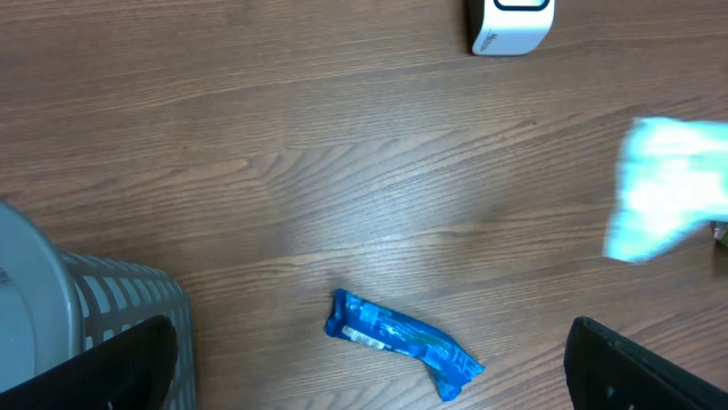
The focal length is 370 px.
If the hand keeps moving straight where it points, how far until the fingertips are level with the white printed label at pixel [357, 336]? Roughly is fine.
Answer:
Roughly 9 in ahead of the tips.
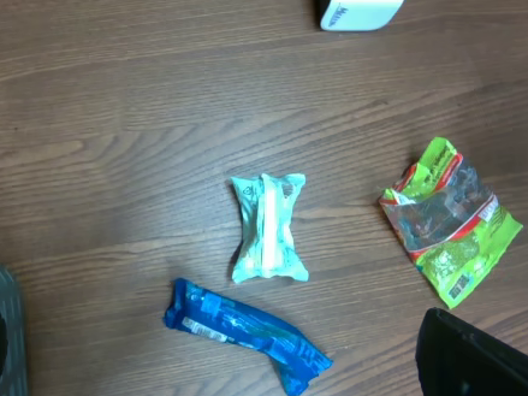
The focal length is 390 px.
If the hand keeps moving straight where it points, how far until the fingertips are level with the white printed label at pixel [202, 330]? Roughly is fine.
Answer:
Roughly 9 in ahead of the tips.
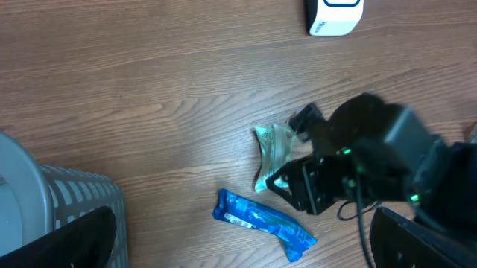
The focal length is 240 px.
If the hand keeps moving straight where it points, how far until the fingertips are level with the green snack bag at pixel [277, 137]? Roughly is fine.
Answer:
Roughly 13 in ahead of the tips.
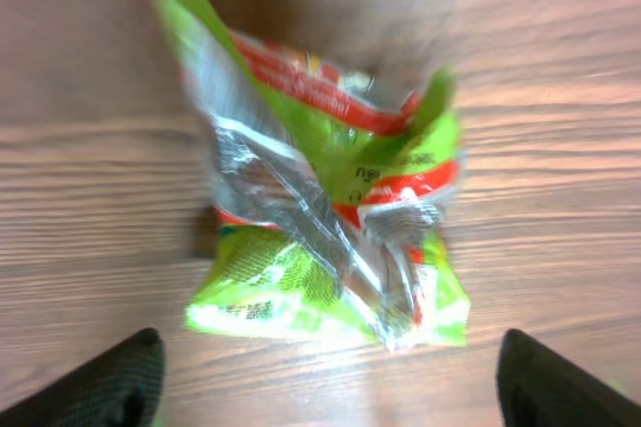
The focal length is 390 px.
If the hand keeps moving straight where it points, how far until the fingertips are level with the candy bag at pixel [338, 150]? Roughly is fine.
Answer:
Roughly 3 in ahead of the tips.
